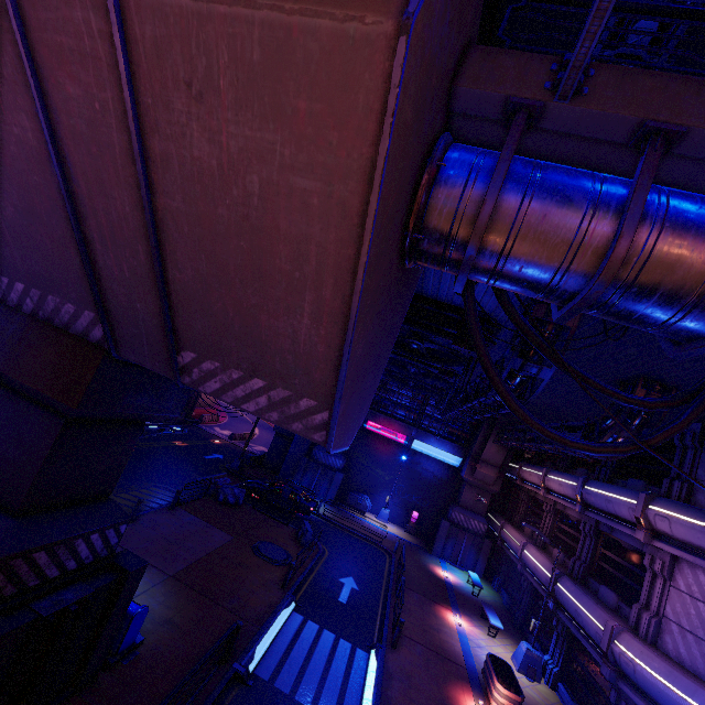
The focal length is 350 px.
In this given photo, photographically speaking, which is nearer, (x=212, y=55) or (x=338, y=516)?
(x=212, y=55)

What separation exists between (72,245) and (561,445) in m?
7.87

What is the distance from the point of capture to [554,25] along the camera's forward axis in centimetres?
4922

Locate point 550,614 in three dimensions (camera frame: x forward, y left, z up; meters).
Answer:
(18.69, -10.48, -13.87)

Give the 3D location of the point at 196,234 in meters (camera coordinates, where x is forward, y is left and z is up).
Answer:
(4.31, 1.91, 1.45)

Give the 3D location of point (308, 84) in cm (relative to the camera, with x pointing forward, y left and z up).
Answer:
(305, 38, 232)

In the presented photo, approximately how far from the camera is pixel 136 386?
730 centimetres

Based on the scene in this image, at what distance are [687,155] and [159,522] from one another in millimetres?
20429

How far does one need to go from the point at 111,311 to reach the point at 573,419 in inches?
953

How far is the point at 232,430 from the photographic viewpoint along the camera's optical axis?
153ft

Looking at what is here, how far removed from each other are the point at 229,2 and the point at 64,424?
7.16m

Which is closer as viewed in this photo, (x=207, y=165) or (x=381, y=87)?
(x=381, y=87)

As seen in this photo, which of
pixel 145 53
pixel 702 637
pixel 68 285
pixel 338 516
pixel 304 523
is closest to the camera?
pixel 145 53

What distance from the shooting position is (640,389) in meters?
11.6

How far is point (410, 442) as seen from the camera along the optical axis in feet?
109

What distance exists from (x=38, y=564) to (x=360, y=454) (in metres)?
29.0

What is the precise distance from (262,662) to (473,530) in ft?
71.8

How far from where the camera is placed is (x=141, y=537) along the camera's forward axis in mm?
14648

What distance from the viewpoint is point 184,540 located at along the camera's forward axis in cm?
1570

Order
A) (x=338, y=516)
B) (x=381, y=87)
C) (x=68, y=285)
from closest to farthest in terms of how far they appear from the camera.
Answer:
(x=381, y=87) → (x=68, y=285) → (x=338, y=516)

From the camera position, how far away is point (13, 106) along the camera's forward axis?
14.4 feet

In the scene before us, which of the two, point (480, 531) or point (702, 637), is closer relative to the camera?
point (702, 637)

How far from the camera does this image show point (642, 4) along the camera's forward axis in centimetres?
446
